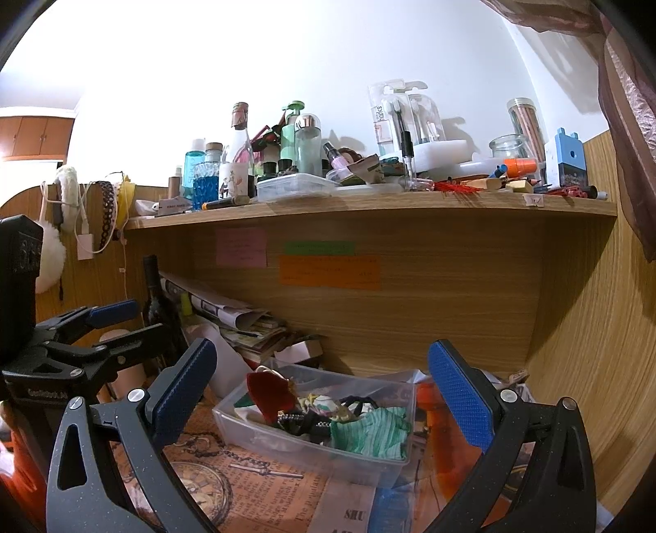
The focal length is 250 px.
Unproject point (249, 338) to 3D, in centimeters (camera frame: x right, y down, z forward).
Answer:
(-13.2, 12.3, 43.9)

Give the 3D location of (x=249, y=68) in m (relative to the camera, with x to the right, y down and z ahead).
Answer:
(-0.190, -0.530, 0.484)

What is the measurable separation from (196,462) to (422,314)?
1.476ft

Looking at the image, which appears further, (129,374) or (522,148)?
(129,374)

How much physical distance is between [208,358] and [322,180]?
195 mm

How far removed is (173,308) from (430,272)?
0.46m

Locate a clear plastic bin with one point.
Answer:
(286, 444)

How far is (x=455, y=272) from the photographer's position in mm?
399

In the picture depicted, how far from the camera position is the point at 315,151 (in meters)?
0.35

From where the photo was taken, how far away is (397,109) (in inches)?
13.33

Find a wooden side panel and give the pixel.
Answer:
(594, 328)

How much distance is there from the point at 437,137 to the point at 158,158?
2.609ft

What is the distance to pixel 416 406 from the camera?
0.39 metres

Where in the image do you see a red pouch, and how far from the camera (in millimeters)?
[269,393], 320 millimeters

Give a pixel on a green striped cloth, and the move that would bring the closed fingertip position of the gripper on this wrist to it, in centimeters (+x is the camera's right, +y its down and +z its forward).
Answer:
(369, 432), offset (5.5, 15.3, 12.1)

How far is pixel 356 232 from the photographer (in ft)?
1.48

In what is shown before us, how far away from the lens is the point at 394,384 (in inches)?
14.10

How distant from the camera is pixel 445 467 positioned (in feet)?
0.78

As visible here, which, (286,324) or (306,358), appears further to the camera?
(286,324)

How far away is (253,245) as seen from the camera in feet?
1.76

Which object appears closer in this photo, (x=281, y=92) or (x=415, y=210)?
(x=415, y=210)
